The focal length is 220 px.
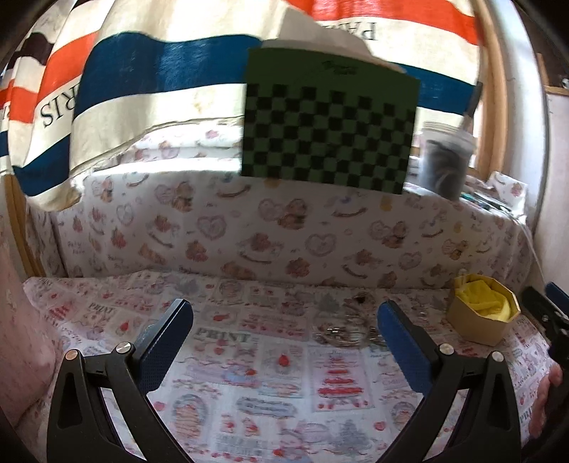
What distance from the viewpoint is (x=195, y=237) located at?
25.7 cm

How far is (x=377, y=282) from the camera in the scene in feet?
0.929

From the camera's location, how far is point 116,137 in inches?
4.86

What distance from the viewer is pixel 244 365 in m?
0.163

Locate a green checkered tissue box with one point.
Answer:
(331,121)

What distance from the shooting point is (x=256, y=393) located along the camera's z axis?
0.141 metres

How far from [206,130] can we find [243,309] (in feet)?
0.894

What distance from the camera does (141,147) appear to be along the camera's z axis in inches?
11.91

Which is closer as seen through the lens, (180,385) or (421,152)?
(180,385)

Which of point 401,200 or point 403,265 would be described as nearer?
point 401,200

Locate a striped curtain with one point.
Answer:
(142,71)

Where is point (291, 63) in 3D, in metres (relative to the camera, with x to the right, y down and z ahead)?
(0.007, -0.155, 0.150)

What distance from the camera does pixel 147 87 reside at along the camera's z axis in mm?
142

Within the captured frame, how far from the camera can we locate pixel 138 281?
253 mm

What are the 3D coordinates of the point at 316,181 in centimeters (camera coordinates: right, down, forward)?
(3.3, -5.5, 20.4)

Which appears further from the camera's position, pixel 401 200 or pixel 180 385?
pixel 401 200

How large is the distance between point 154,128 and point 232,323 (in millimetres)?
222

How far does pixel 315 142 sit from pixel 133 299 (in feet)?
0.899

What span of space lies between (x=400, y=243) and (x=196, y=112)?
0.959 ft
